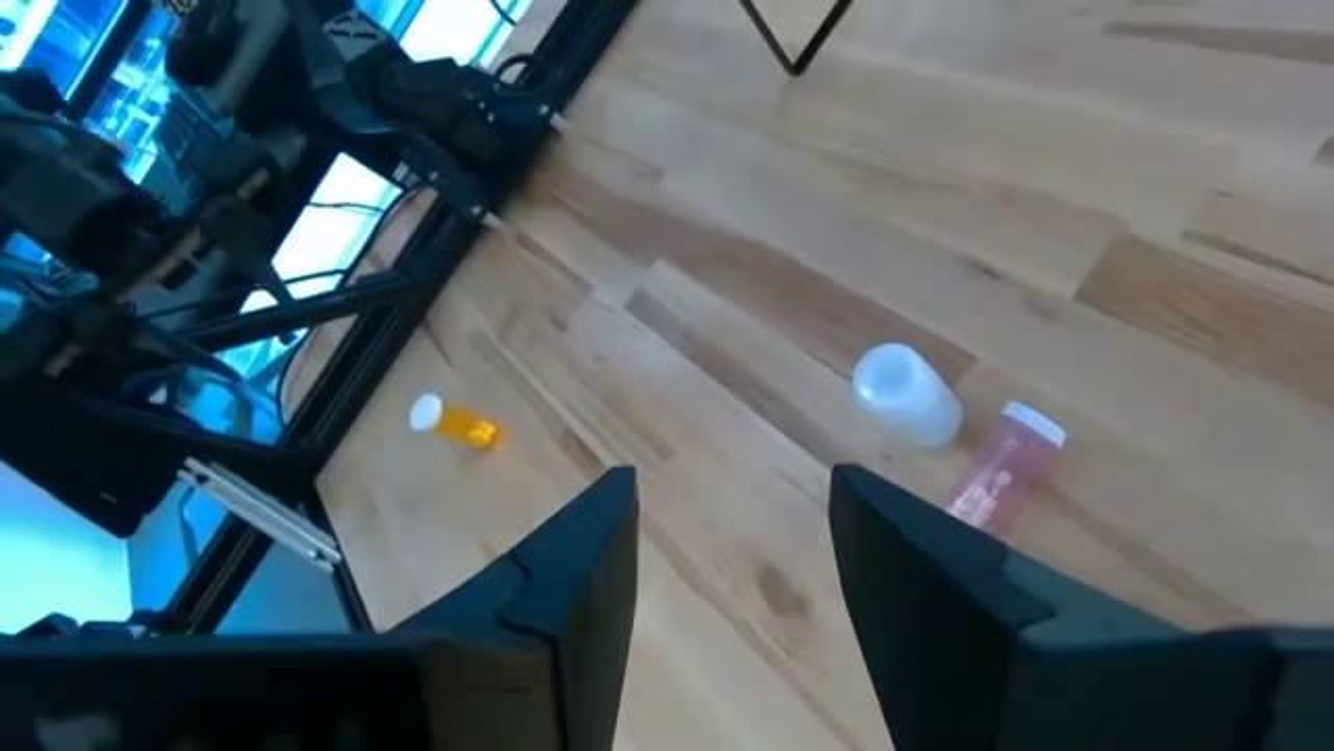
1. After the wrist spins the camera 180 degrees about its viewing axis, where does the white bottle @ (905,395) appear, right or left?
Left
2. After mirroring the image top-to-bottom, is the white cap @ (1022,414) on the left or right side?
Right
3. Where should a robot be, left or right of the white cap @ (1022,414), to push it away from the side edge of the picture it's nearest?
Right
